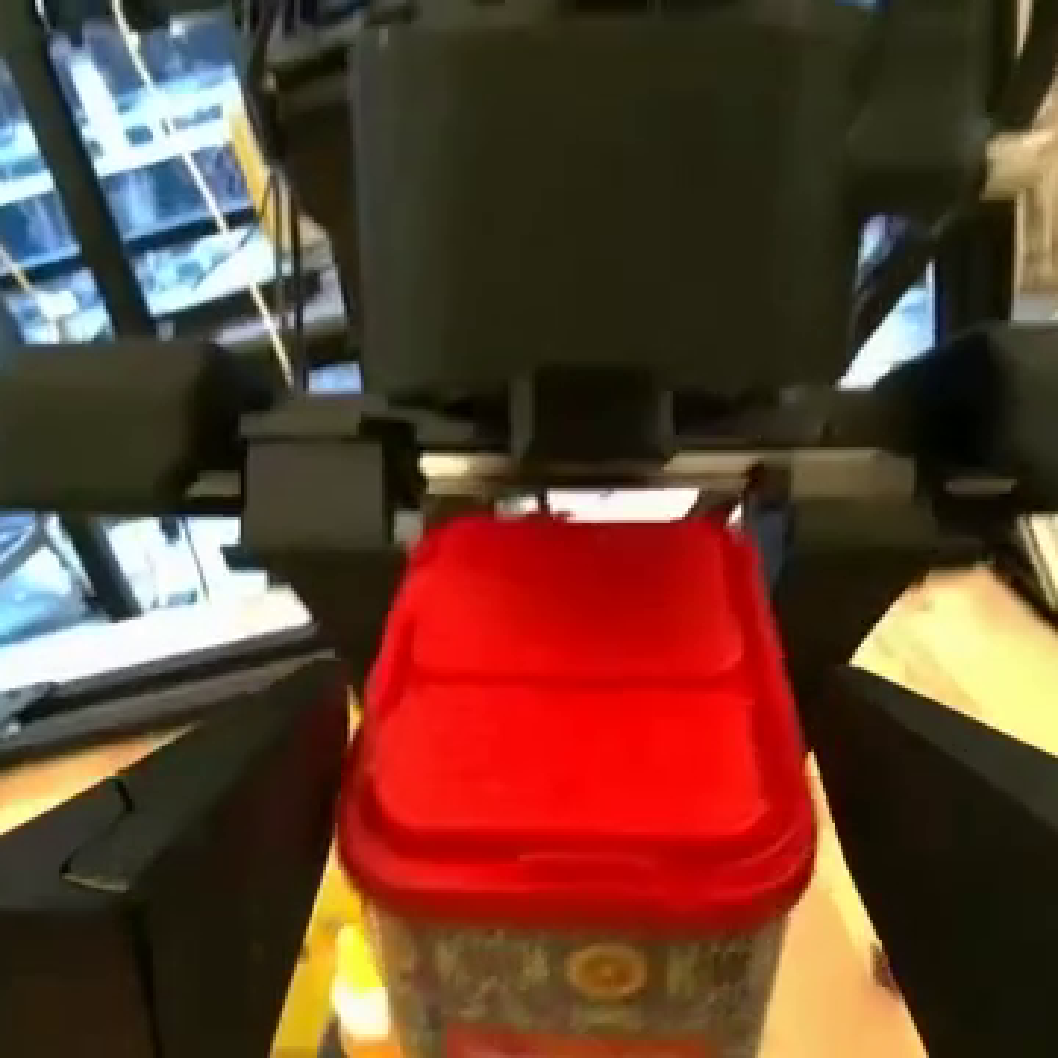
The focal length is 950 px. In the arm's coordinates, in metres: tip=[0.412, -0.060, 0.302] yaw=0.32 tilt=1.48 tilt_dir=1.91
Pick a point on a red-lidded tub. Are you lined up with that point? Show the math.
Red-lidded tub: pixel (571, 736)
Spot straight below the gripper: (578, 704)
Offset right in the image: about -0.001 m
Offset up in the image: about -0.012 m
Image right, in the arm's axes = (cos(yaw), sin(yaw)) = (cos(0.32), sin(0.32)) = (0.949, 0.315)
Image up, in the arm's axes = (-sin(yaw), cos(yaw)) = (-0.315, 0.949)
Move = offset right * image right + offset up * image up = -0.001 * (0.949, 0.315) + (-0.012) * (-0.315, 0.949) = (0.003, -0.012) m
New position = tip + move = (0.412, -0.060) + (0.003, -0.012) = (0.415, -0.072) m
Distance to move = sqrt(0.003^2 + (-0.012)^2) = 0.012 m
Lined up (within 0.02 m)? 0.012 < 0.02, so yes
